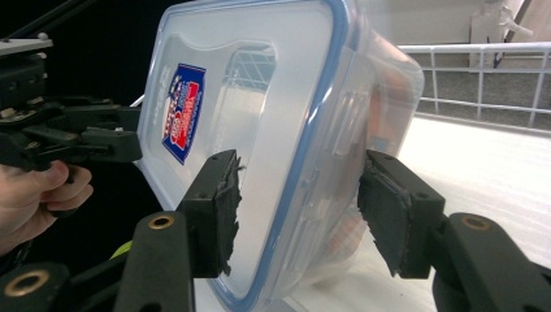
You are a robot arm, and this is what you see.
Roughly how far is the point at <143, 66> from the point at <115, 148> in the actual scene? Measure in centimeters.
105.7 centimetres

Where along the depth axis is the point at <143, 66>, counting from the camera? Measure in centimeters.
111.9 centimetres

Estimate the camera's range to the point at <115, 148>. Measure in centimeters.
20.7 centimetres

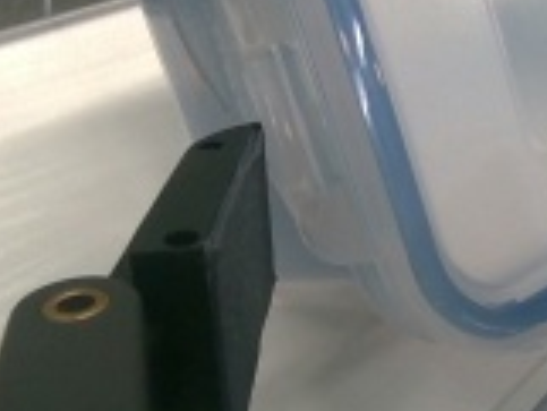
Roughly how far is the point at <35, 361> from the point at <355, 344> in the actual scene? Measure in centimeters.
31.3 centimetres

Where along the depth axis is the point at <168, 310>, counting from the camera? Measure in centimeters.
8.4 centimetres

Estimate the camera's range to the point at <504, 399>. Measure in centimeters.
36.3 centimetres

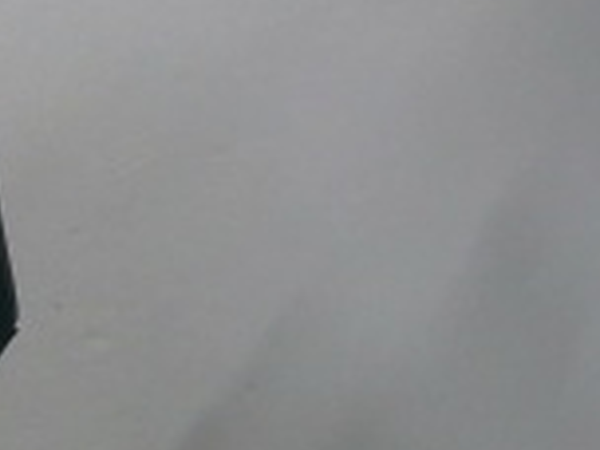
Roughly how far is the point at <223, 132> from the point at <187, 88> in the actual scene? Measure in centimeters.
1.4 centimetres

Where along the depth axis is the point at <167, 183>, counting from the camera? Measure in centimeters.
16.5 centimetres

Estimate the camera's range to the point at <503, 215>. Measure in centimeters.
15.9 centimetres

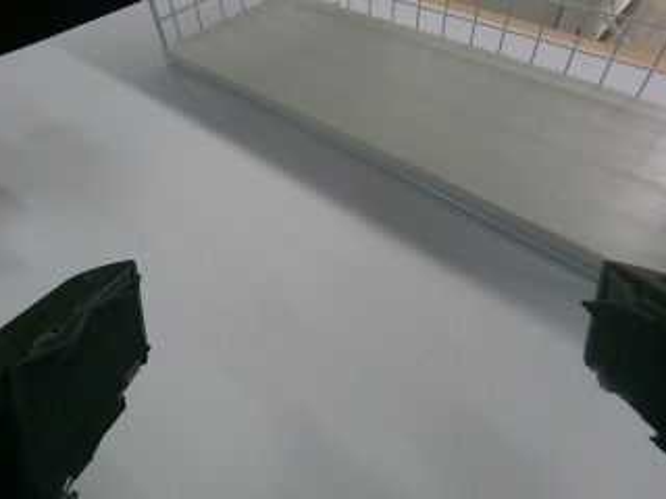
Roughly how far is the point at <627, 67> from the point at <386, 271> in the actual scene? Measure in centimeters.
26.9 centimetres

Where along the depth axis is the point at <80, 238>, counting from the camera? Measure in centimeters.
26.3 centimetres

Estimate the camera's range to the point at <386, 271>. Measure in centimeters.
23.9 centimetres

